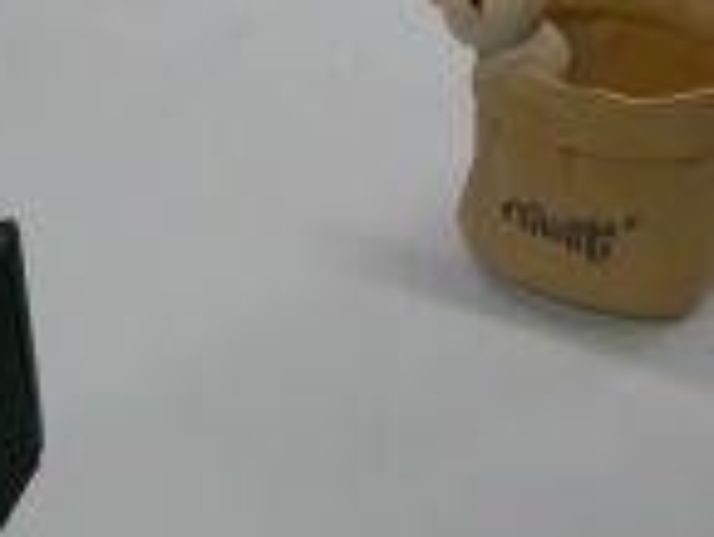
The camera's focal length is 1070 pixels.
> Is pixel (199, 307) nearer the camera than pixel (199, 485), or is it the reverse?
pixel (199, 485)
> Is pixel (258, 357) nearer the camera than the cup near (608, 145), or is it the reverse?
cup near (608, 145)
> Is pixel (391, 421) nearer the camera than pixel (361, 268), or is it the reverse?
pixel (391, 421)
> Would you say pixel (529, 71) lies more than 0.16 m from where the camera is?
Yes.
